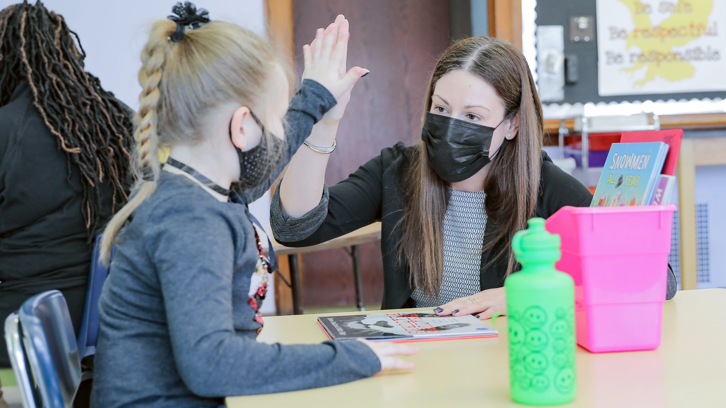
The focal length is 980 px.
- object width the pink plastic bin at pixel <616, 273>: 0.4 feet.
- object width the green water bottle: 0.2 feet.
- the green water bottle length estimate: 0.6 feet.
